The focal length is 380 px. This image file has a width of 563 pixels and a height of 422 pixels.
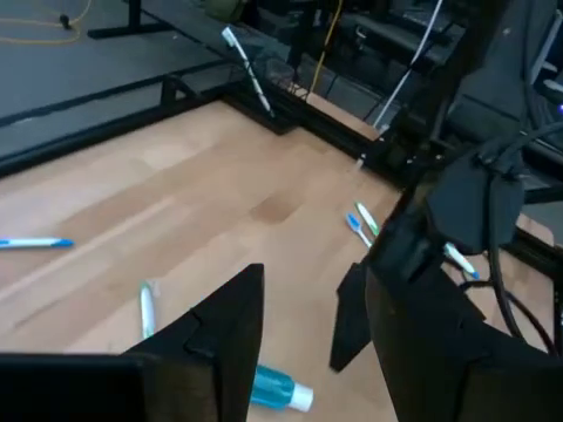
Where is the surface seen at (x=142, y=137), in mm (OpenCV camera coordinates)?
(-225, -118, 611)

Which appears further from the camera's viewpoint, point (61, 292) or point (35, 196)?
point (35, 196)

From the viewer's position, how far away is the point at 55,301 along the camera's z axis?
0.376 meters

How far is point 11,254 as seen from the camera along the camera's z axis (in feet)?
1.306

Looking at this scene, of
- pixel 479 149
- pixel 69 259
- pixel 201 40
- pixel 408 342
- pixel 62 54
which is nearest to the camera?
pixel 408 342

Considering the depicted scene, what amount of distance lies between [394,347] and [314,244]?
1.545ft

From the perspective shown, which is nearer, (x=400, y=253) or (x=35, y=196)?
(x=400, y=253)

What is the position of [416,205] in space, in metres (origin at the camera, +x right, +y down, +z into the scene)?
(0.116, -0.005, 0.325)

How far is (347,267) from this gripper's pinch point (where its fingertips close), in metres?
0.443

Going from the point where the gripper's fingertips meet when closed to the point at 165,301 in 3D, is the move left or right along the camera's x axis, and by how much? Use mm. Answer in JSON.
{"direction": "left", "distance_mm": 136}

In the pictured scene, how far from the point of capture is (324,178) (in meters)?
0.686

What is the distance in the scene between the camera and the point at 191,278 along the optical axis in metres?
0.447

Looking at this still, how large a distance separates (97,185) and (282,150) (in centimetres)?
33.2

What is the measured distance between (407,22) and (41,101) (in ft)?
5.941

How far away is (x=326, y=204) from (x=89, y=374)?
0.605 metres

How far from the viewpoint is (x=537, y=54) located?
13.47 inches

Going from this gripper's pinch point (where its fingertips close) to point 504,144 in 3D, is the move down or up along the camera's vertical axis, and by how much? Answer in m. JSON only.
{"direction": "up", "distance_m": 0.066}

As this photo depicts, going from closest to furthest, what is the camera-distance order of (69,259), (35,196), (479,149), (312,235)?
1. (479,149)
2. (69,259)
3. (35,196)
4. (312,235)

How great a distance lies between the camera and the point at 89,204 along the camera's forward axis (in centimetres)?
48.0

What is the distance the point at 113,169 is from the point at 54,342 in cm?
26.5

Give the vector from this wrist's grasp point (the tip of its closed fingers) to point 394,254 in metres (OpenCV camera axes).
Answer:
(0.088, 0.018, 0.219)

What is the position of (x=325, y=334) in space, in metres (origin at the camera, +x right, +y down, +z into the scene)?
(0.052, 0.146, 0.446)

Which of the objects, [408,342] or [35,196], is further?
[35,196]

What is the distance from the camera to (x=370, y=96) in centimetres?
336.0

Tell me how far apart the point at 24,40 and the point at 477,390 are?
297.2 centimetres

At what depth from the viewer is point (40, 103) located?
1.921 meters

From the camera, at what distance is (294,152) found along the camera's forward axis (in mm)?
720
